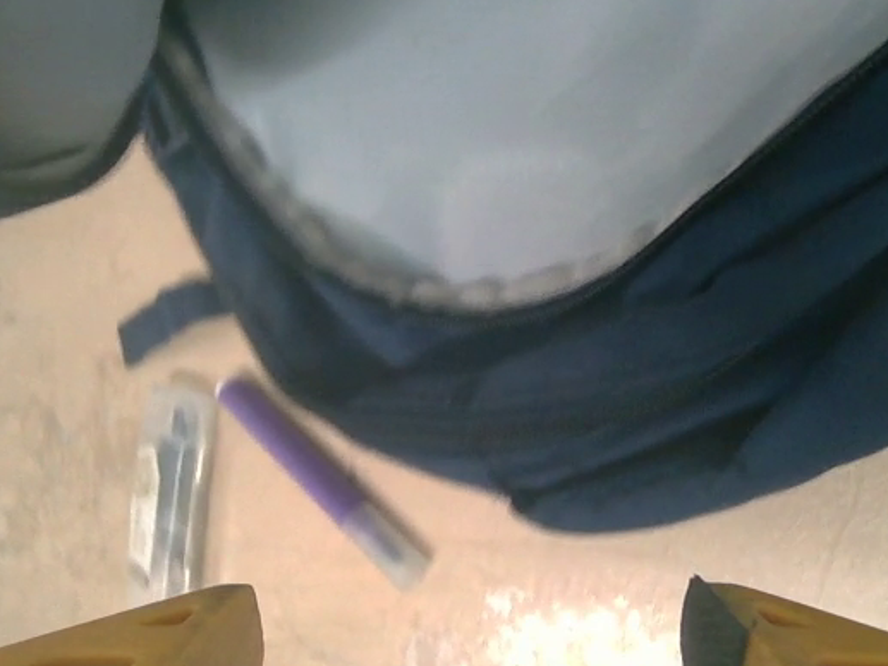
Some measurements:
From the viewpoint of this photo, the pen near (311, 479) is 28.3 cm away.
Relative to my fingers, the pen near (311, 479) is on my left.
